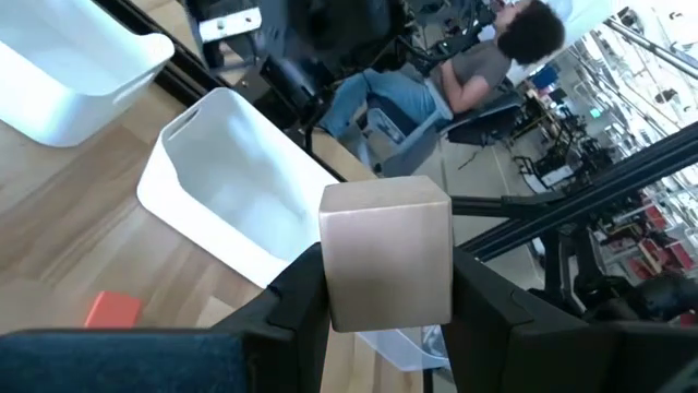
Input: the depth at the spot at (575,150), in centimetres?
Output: Roughly 346.9 centimetres from the viewpoint.
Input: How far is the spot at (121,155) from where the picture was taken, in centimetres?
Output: 34.9 centimetres, roughly.
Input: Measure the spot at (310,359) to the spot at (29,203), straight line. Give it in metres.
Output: My estimate is 0.315 metres.
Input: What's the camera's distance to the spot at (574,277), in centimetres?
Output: Estimated at 65.2 centimetres.
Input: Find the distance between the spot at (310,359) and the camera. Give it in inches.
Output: Approximately 3.0 inches.
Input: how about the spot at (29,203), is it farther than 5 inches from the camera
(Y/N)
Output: Y.
